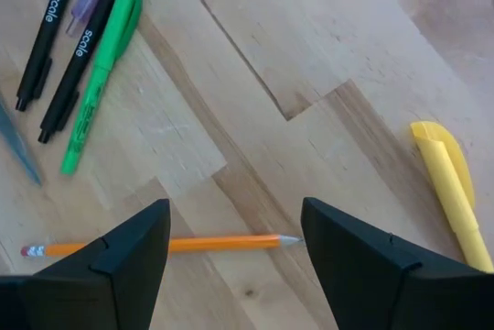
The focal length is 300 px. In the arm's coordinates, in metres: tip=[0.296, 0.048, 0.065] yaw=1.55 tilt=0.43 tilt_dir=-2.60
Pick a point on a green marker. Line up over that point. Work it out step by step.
Green marker: pixel (98, 87)
Where the gripper would land: (261, 195)
Offset right in the image ≈ -0.104 m
Offset up in the image ≈ 0.069 m
Image right, in the arm's axes = (cos(yaw), sin(yaw)) = (cos(1.55), sin(1.55)) = (0.021, 1.000)
Image up, in the arm's axes = (-sin(yaw), cos(yaw)) = (-1.000, 0.021)
Move = offset right × image right + offset up × image up = -0.104 × (0.021, 1.000) + 0.069 × (-1.000, 0.021) = (-0.071, -0.103) m
Goal = tip + move = (0.296, 0.048) + (-0.071, -0.103) = (0.225, -0.055) m
Length of the move = √((-0.071)² + (-0.103)²) = 0.125 m
Lined up already (within 0.02 m)? 0.125 ≥ 0.02, so no
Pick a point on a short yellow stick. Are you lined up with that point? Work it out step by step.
Short yellow stick: pixel (454, 187)
Where the gripper would land: (261, 195)
Offset right in the image ≈ 0.102 m
Offset up in the image ≈ 0.007 m
Image right, in the arm's axes = (cos(yaw), sin(yaw)) = (cos(1.55), sin(1.55)) = (0.021, 1.000)
Image up, in the arm's axes = (-sin(yaw), cos(yaw)) = (-1.000, 0.021)
Move = offset right × image right + offset up × image up = 0.102 × (0.021, 1.000) + 0.007 × (-1.000, 0.021) = (-0.005, 0.102) m
Goal = tip + move = (0.296, 0.048) + (-0.005, 0.102) = (0.291, 0.150) m
Length of the move = √((-0.005)² + 0.102²) = 0.102 m
Lined up (within 0.02 m)? 0.102 ≥ 0.02, so no
